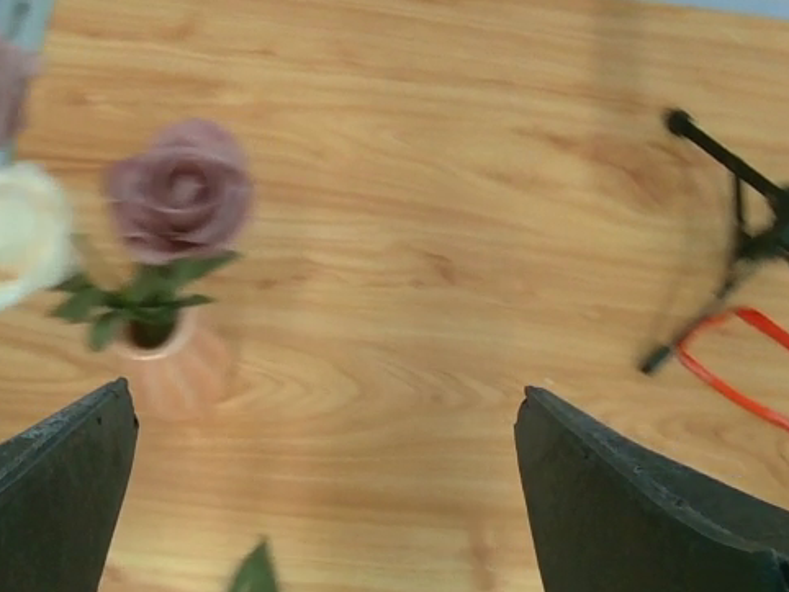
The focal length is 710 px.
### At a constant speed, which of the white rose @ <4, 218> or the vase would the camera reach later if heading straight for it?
The vase

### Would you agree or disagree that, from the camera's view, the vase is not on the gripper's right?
Agree

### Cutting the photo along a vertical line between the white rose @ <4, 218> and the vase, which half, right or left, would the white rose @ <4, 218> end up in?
Left

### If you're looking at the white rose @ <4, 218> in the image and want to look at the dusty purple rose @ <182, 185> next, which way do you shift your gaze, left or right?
Right

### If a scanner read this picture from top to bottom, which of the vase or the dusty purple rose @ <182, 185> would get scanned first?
The dusty purple rose

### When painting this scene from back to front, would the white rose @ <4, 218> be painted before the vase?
No

